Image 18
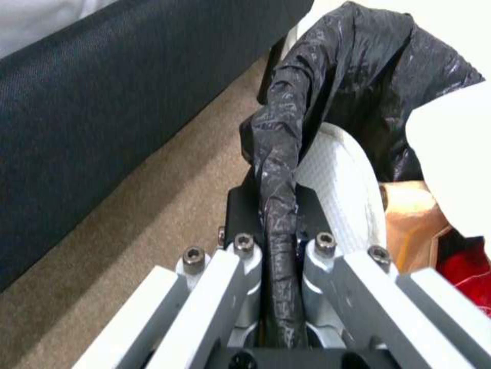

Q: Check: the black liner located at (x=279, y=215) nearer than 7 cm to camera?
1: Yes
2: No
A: 2: No
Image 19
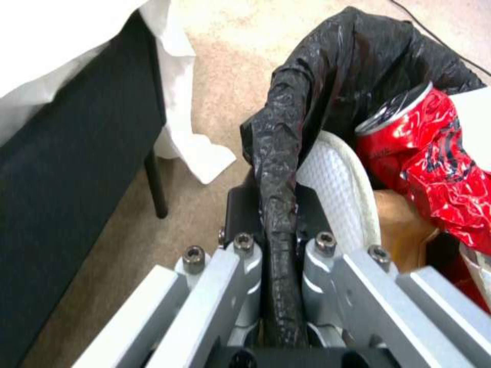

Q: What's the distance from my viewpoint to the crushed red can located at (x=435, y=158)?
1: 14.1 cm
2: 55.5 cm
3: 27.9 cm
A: 1: 14.1 cm
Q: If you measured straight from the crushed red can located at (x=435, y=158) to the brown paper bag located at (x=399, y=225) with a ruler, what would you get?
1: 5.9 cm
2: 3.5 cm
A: 2: 3.5 cm
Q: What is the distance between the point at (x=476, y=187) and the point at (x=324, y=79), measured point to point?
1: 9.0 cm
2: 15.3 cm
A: 1: 9.0 cm
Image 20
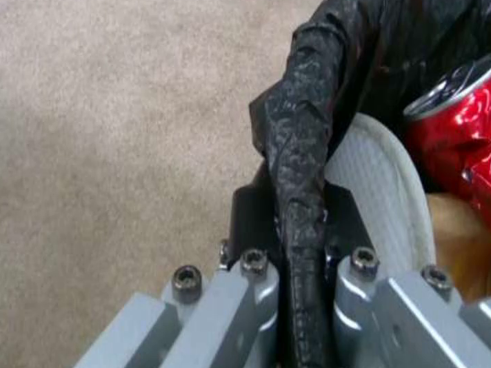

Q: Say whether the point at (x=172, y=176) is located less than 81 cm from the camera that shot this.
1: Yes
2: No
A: 1: Yes
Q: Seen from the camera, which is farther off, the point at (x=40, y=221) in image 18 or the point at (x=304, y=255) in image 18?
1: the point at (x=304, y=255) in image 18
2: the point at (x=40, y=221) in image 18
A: 2: the point at (x=40, y=221) in image 18
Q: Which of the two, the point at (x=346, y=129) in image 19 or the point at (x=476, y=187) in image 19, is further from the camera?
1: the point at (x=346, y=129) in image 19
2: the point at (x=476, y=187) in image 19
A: 1: the point at (x=346, y=129) in image 19
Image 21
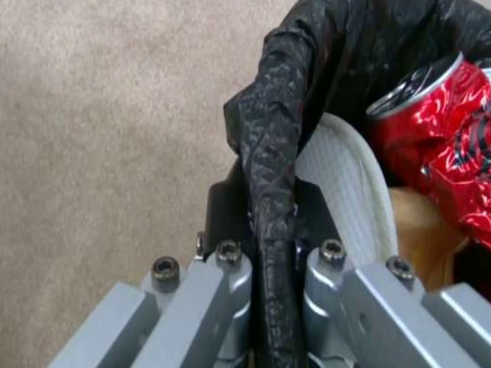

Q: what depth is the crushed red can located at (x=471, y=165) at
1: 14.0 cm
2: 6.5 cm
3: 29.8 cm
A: 1: 14.0 cm
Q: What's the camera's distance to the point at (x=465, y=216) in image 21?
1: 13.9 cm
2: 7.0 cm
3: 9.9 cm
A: 1: 13.9 cm
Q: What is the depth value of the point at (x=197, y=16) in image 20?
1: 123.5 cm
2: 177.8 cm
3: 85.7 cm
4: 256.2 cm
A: 3: 85.7 cm
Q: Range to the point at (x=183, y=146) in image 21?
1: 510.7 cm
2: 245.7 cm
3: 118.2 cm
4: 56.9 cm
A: 4: 56.9 cm
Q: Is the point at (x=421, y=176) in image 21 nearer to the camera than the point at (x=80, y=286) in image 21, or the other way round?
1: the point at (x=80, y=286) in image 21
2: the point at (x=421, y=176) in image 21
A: 2: the point at (x=421, y=176) in image 21
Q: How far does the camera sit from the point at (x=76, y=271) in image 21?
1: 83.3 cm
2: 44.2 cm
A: 2: 44.2 cm
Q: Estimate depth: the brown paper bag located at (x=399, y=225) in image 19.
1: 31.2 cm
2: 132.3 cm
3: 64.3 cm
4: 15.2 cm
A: 4: 15.2 cm
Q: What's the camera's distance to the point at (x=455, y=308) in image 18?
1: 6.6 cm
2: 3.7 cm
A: 1: 6.6 cm
